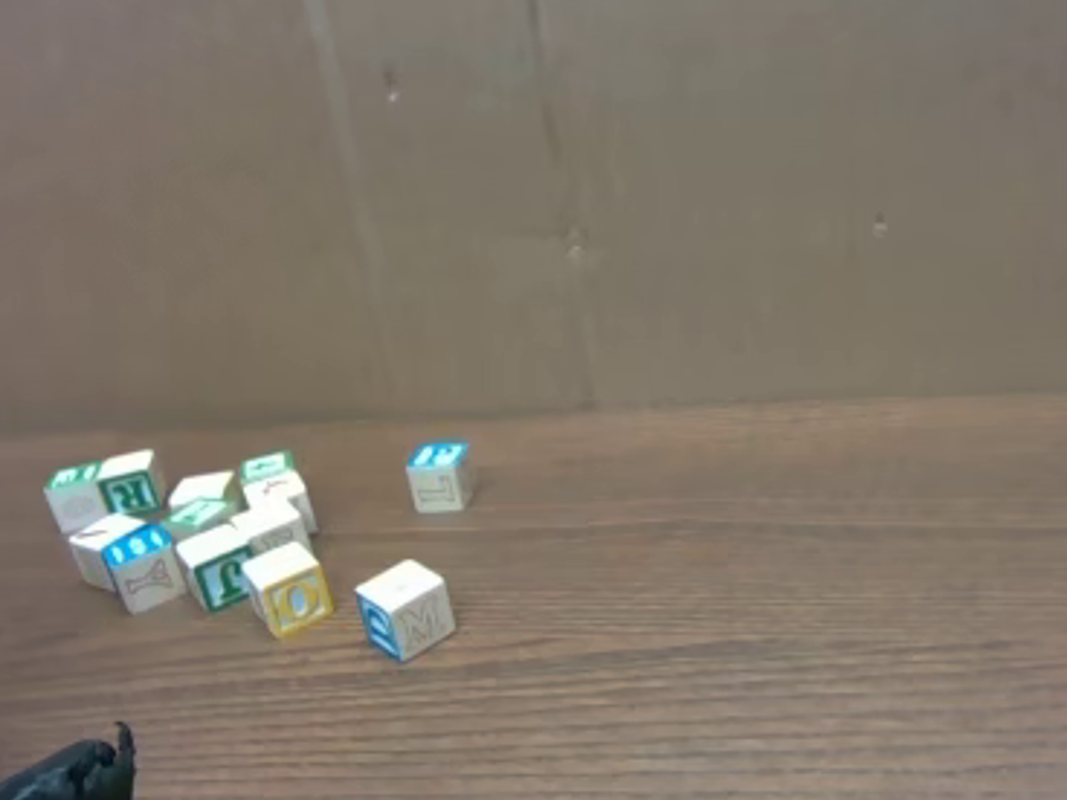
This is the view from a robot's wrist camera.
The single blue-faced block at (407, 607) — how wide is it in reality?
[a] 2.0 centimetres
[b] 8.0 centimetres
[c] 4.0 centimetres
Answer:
[c]
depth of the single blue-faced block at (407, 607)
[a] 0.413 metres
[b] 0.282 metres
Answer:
[a]
